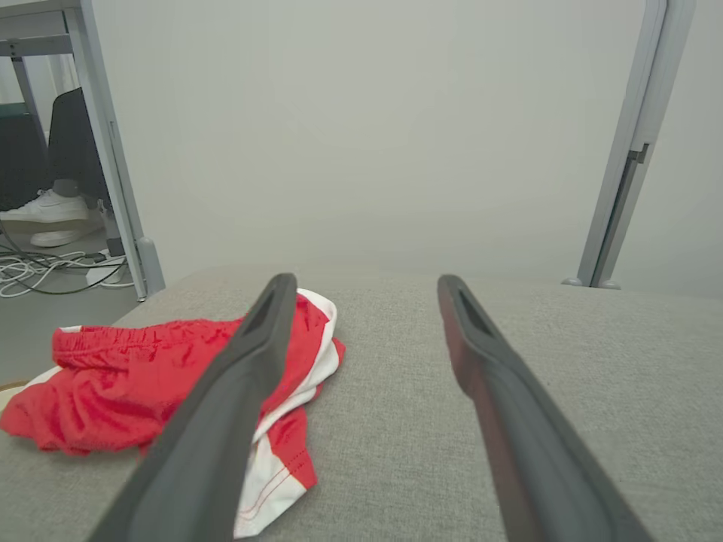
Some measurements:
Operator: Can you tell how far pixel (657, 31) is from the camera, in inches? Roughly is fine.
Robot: About 20 in.
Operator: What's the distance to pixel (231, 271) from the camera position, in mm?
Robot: About 513 mm.
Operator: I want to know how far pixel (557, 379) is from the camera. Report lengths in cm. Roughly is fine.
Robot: About 28 cm.
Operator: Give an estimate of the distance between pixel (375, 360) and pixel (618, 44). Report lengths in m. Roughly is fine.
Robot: About 0.62 m.
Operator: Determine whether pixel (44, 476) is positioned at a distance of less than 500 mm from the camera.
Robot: Yep.
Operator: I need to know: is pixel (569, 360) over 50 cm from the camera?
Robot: Nope.
